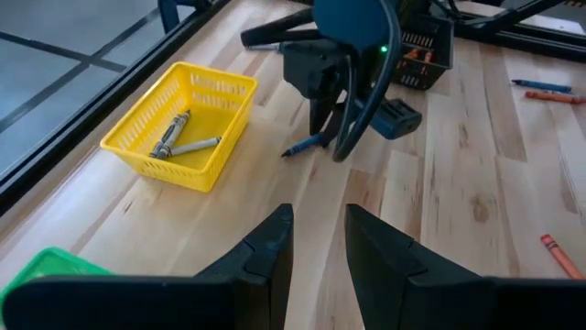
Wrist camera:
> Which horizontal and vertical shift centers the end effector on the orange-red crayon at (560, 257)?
right by 26.1 centimetres, then down by 13.3 centimetres
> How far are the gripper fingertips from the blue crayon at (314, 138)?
27.4 centimetres
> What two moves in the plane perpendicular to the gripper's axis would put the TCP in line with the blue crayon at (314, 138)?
right by 1.4 centimetres, then down by 3.9 centimetres
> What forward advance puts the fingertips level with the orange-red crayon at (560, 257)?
15.5 centimetres
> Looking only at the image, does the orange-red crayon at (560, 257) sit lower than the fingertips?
yes
